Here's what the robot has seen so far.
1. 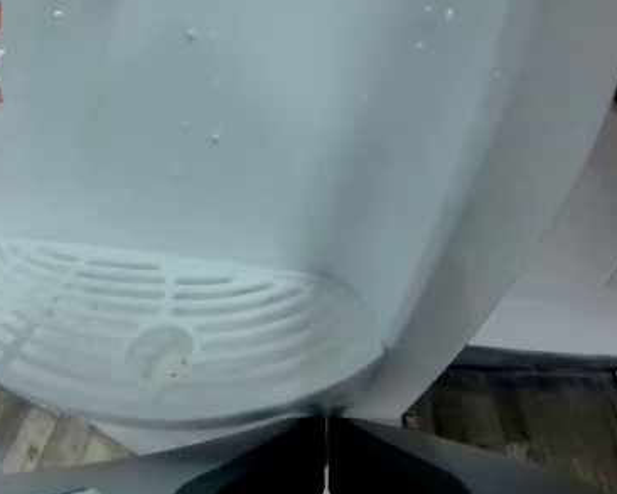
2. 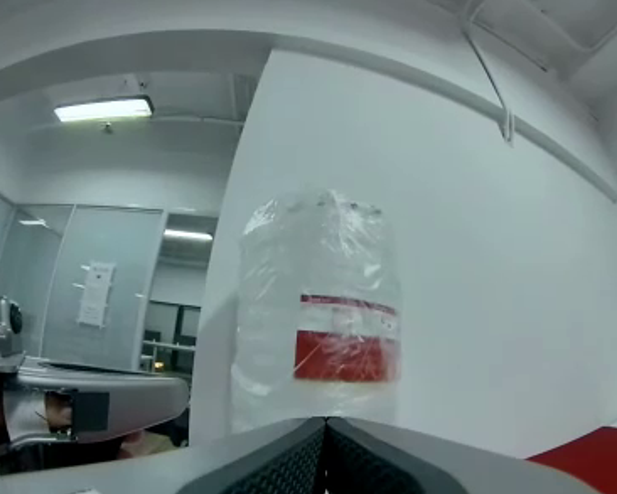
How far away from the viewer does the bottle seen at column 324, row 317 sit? About 271mm
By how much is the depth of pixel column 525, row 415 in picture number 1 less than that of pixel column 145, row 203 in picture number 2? 1994mm
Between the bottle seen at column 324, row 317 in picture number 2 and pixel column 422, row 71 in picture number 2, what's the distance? About 1056mm
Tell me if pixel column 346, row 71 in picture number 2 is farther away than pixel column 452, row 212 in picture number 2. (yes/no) Yes
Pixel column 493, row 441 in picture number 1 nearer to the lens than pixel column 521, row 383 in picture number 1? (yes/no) Yes
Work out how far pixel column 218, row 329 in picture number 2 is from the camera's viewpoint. About 506mm
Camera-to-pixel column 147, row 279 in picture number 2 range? About 2294mm
